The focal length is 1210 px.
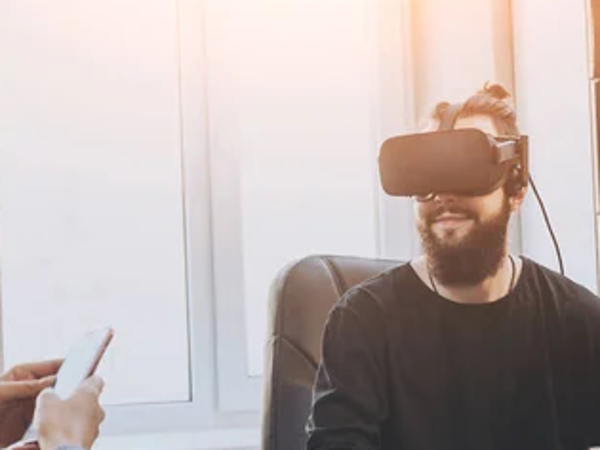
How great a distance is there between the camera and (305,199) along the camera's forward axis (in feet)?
11.0

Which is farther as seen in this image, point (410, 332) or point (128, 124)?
point (128, 124)

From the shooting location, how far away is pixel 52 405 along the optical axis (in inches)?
39.0

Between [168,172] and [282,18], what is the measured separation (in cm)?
54

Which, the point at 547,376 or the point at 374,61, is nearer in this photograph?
the point at 547,376

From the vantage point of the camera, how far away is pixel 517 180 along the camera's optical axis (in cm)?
180

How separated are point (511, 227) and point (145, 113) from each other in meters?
1.02

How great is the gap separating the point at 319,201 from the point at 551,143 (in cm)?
67

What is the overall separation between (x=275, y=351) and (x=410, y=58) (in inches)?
66.3

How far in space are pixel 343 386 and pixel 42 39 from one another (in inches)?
64.7

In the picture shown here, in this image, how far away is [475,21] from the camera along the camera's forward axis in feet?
10.6

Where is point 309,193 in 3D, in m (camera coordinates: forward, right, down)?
(3.35, 0.03, -0.09)

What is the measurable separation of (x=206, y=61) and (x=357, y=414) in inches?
64.7

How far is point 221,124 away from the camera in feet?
10.6

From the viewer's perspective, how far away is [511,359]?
194 centimetres

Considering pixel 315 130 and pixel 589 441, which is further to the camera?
pixel 315 130

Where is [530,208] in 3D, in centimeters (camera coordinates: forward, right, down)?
(318, 61, -4)

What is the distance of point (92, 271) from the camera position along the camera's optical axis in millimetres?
3131

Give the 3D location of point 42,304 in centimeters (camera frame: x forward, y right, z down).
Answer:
(307, -65, 20)

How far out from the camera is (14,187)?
3.05m

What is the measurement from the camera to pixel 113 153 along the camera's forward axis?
10.4 feet
